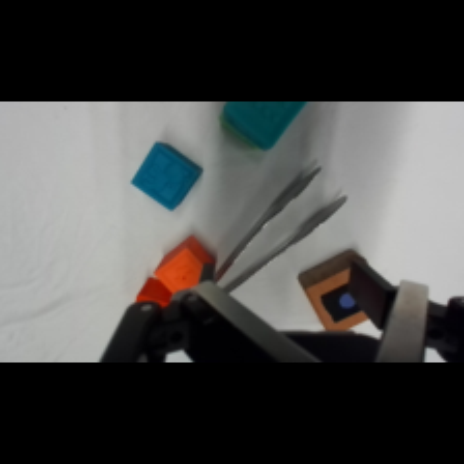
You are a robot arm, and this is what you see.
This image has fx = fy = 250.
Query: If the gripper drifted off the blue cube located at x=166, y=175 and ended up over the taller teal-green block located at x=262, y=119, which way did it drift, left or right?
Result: right
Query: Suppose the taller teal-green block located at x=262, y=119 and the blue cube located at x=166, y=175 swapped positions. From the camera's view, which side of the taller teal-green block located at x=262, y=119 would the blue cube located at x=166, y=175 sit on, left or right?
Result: right
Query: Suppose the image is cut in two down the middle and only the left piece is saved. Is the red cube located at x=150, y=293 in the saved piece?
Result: yes
